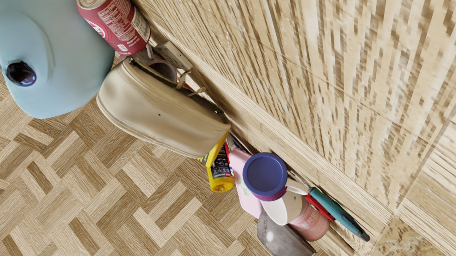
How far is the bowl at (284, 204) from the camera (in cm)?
83.7
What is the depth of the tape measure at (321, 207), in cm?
73.7
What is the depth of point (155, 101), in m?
0.640
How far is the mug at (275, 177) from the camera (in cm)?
73.6
